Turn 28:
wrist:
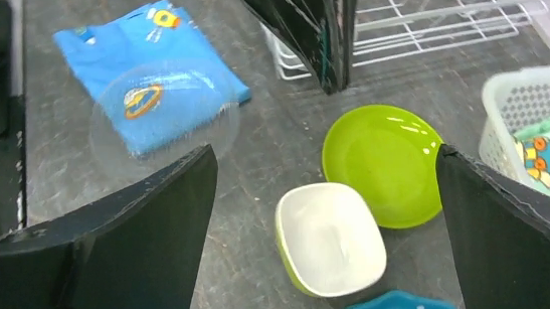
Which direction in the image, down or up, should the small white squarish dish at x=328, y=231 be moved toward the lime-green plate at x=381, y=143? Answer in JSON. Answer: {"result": "up"}
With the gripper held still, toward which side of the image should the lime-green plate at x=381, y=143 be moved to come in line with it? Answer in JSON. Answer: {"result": "left"}
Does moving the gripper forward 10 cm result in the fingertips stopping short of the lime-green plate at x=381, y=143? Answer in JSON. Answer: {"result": true}
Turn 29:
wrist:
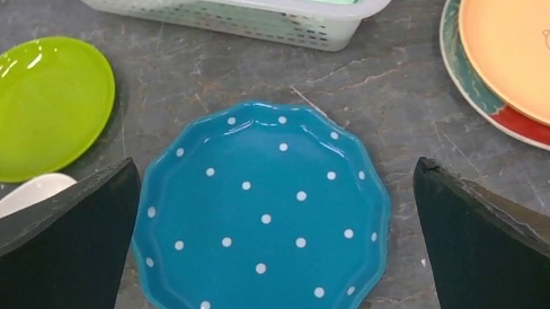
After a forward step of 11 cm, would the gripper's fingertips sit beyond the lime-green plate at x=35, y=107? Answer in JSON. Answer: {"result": false}
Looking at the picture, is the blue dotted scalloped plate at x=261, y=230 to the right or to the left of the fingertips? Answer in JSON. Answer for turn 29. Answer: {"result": "left"}
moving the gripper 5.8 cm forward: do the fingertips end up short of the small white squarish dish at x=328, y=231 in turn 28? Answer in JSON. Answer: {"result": true}
